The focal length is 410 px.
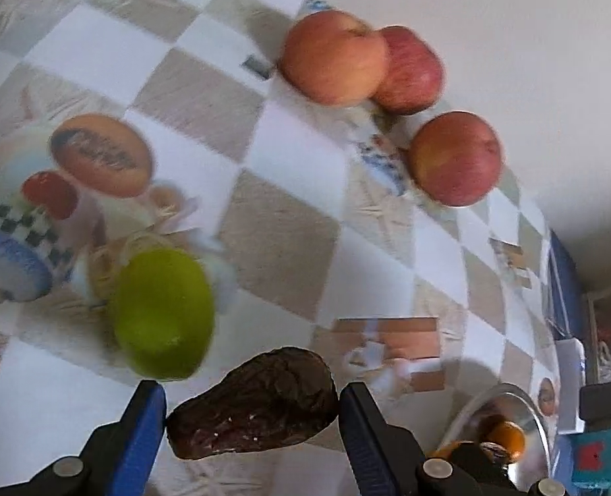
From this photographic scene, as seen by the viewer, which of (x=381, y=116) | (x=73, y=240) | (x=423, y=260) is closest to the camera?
(x=73, y=240)

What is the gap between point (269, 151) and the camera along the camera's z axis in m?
0.225

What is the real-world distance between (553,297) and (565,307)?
2.2cm

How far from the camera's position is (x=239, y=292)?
0.189 meters

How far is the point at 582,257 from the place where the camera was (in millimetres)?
589

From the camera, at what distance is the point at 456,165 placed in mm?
289

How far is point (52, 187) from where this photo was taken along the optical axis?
0.149 meters

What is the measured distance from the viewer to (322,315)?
21.4 centimetres

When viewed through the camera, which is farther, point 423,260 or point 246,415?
point 423,260

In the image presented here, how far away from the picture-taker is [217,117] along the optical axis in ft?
0.695

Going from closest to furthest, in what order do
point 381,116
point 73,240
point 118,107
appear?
point 73,240 < point 118,107 < point 381,116

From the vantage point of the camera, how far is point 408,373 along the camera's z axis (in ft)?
0.789

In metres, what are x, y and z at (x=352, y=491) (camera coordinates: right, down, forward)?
(0.029, 0.130, 0.191)

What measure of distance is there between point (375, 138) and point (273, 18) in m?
0.129

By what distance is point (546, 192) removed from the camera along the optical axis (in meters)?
0.501

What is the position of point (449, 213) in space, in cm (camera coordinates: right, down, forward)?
(12.6, -3.1, 33.8)

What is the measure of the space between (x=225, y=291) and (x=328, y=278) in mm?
63

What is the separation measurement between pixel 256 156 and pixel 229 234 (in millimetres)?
51

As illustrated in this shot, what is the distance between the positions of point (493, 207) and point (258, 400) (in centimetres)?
38.3

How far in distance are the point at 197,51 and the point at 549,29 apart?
353 millimetres

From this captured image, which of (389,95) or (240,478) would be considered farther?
(389,95)

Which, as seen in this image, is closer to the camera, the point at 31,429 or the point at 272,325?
the point at 31,429

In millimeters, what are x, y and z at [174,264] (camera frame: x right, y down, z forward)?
(-46, 6, 139)
